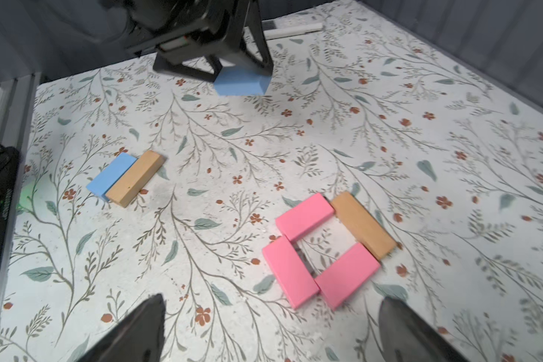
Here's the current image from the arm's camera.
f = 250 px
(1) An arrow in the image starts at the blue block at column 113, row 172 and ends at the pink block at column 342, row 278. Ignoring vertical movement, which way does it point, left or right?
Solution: right
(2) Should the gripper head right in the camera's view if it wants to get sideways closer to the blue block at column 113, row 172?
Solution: no
